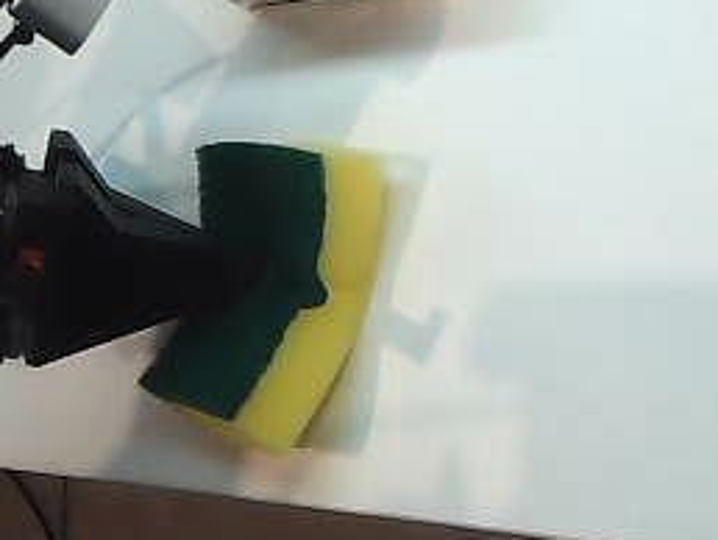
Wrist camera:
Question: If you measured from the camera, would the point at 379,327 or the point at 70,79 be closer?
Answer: point at 379,327

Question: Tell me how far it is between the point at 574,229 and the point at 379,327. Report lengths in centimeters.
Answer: 7.7

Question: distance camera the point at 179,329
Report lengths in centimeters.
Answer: 44.7

